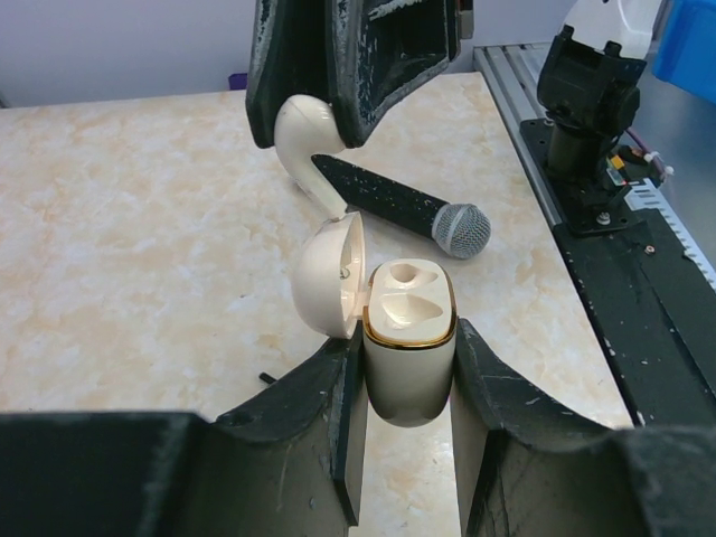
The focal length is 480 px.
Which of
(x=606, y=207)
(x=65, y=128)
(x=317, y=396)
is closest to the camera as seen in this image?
(x=317, y=396)

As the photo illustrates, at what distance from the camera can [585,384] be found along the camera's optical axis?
36.3 centimetres

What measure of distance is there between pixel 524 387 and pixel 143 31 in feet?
2.596

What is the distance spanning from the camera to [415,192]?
47.2 centimetres

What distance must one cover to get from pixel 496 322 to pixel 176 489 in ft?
1.298

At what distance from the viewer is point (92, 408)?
396 millimetres

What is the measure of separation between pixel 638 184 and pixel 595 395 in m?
0.270

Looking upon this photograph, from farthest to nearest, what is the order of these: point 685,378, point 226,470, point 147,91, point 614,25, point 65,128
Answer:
point 147,91 > point 65,128 > point 614,25 > point 685,378 > point 226,470

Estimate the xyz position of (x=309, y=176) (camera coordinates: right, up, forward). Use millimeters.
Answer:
(-12, 23, 123)

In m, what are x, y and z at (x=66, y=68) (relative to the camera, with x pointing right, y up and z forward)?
(-0.423, 0.292, 0.746)

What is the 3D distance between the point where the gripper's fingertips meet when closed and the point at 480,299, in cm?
29.4

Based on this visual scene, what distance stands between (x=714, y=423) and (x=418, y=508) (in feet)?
0.744

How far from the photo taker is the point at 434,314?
11.7 centimetres

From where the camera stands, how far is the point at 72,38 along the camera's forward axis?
716mm

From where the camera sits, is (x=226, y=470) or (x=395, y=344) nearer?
(x=226, y=470)

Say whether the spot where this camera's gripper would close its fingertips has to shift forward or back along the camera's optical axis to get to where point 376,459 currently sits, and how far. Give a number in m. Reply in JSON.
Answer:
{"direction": "forward", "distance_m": 0.197}

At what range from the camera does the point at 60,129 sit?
67.2cm

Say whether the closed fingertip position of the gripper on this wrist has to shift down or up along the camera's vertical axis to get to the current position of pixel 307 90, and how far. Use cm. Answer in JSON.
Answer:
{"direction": "up", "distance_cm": 6.4}

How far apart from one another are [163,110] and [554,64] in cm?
51.3

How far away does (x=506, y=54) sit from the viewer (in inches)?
28.13

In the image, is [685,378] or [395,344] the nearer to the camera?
[395,344]

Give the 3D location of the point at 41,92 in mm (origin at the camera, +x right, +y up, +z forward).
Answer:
(-472, 265, 772)

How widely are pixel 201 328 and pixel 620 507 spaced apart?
0.436 m

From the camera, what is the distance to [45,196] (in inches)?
22.82

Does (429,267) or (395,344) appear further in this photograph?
(429,267)

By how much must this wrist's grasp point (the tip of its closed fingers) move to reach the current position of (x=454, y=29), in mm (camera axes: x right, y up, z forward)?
(18, 101, 14)

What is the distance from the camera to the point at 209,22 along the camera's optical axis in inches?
27.75
